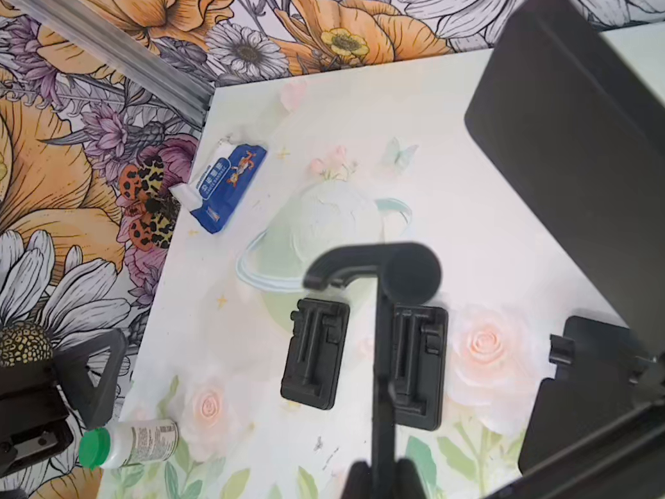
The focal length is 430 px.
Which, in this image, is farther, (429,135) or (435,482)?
(429,135)

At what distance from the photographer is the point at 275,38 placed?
1.987 ft

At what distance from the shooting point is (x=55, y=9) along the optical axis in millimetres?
621

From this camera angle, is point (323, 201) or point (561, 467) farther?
point (323, 201)

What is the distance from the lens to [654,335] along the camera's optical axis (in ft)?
0.356

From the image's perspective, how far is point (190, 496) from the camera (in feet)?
1.924

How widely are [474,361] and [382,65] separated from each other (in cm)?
38.2

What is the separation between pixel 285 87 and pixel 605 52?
0.635 m

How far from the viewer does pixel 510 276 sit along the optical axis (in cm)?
41.9

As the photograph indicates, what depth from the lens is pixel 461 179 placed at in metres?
0.473

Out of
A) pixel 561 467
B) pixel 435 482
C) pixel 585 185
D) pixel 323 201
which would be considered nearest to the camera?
pixel 561 467

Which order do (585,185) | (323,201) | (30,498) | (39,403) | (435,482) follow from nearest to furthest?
1. (585,185)
2. (39,403)
3. (435,482)
4. (323,201)
5. (30,498)

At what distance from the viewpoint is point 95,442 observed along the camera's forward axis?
1.799 feet

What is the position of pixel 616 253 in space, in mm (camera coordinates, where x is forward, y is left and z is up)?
(106, -76, -1)

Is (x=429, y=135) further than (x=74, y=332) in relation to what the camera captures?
No

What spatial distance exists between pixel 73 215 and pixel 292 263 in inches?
13.61

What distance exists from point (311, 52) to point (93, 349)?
1.467 ft

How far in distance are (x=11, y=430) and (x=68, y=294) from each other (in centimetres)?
38.7

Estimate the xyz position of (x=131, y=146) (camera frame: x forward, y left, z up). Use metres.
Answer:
(0.737, 0.321, 0.158)

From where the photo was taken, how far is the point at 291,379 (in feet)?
1.668

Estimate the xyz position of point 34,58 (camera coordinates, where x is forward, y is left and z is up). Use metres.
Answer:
(0.624, 0.399, 0.244)

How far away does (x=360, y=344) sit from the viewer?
0.498 meters
